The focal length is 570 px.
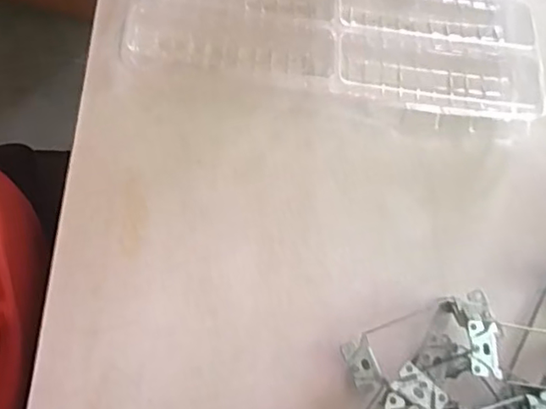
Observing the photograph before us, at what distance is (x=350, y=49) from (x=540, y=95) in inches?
5.83

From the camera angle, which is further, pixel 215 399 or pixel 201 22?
pixel 201 22

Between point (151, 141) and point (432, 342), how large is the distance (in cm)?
24.4

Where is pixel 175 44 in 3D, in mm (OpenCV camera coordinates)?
(-80, -132, 448)

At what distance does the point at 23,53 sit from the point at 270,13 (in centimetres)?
86.5

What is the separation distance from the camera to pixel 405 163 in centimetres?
47.8

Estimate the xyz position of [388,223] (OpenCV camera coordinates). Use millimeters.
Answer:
(85, 11, 466)

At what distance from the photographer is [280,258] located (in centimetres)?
44.2

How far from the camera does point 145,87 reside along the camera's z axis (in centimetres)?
43.9

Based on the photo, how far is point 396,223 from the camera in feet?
1.53

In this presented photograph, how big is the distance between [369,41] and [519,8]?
0.14 meters

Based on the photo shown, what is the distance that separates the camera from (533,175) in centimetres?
49.9

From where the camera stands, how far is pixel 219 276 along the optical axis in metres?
0.43

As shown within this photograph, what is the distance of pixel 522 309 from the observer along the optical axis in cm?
46.9

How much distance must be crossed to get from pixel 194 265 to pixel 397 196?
6.62 inches

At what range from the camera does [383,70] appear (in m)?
0.49

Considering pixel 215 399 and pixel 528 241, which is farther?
pixel 528 241

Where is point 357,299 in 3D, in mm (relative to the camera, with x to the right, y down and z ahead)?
(57, 65, 447)

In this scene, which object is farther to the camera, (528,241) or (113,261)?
(528,241)

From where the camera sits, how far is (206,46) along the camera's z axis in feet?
1.48
